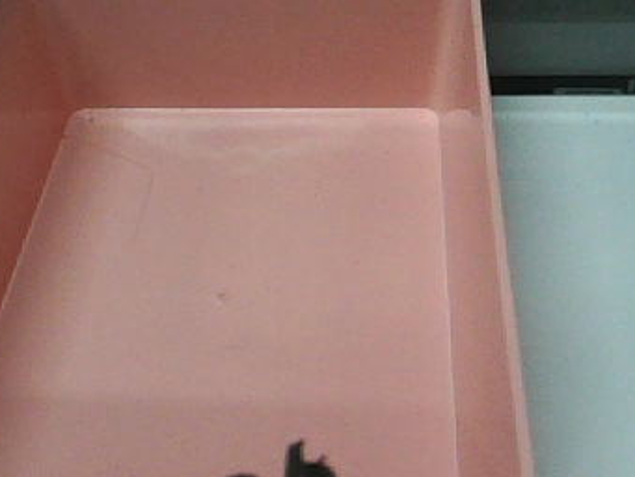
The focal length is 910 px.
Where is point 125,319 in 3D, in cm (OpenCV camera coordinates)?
(-9.2, 3.9, 43.2)

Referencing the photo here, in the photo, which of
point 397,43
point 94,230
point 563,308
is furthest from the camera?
point 397,43

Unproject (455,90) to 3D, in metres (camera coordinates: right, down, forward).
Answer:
(0.069, -0.074, 0.471)

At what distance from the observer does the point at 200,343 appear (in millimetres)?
422

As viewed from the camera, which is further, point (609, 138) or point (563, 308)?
point (609, 138)

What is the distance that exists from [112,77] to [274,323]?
0.194 m

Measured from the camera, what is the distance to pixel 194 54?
518mm

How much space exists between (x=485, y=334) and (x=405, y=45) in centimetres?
22.0

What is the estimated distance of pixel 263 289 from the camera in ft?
1.457

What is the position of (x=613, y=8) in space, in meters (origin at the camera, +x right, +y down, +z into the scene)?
(0.155, -0.120, 0.503)

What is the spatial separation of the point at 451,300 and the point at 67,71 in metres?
0.260

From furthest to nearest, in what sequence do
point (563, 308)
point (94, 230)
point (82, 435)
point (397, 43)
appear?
point (397, 43) > point (94, 230) > point (563, 308) > point (82, 435)

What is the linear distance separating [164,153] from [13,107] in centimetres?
8.8

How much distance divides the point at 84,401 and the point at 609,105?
33.7 cm

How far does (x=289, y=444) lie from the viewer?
0.380m

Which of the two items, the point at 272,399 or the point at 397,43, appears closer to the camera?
the point at 272,399

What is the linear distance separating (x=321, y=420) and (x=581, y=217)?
7.12 inches

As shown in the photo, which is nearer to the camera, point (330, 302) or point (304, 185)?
point (330, 302)

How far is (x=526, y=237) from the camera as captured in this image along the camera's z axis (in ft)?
1.540

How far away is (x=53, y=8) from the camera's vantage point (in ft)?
1.638

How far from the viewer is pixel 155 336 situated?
0.425 metres

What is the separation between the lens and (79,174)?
50.8 cm

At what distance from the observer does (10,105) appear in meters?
0.462
